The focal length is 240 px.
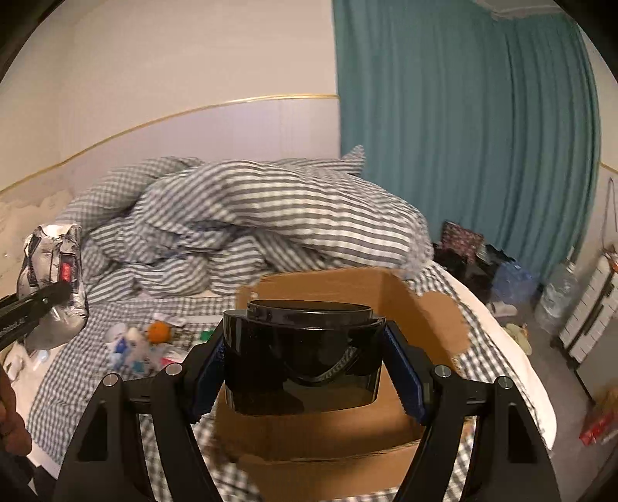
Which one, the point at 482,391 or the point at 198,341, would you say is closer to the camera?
the point at 482,391

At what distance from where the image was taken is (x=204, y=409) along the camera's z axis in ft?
0.215

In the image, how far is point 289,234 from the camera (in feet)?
1.352

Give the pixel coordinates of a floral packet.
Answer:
(54, 270)

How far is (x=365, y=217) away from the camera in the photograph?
401 millimetres

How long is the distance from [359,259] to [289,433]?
0.955 ft

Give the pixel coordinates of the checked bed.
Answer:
(70, 386)

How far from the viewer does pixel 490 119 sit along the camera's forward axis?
1250 millimetres

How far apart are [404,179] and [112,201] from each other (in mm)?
1630

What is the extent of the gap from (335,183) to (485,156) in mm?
1829

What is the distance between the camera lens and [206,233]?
0.521 m

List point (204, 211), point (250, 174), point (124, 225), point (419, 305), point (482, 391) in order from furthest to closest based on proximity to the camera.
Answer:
point (124, 225), point (204, 211), point (250, 174), point (419, 305), point (482, 391)

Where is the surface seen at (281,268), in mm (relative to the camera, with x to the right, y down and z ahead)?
(-58, 19, 494)

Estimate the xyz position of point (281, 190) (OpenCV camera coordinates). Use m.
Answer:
(-0.049, -0.121, 0.409)

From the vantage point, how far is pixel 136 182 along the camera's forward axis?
1.731 feet

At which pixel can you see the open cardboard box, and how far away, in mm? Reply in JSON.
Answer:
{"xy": [425, 321], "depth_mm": 272}

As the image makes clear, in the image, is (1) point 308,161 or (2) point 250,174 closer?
(2) point 250,174

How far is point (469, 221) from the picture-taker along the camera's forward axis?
1.759 meters

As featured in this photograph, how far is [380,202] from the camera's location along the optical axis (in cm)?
44.8

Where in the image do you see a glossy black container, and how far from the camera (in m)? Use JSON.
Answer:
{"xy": [305, 359], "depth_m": 0.085}

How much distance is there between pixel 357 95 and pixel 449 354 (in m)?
1.449
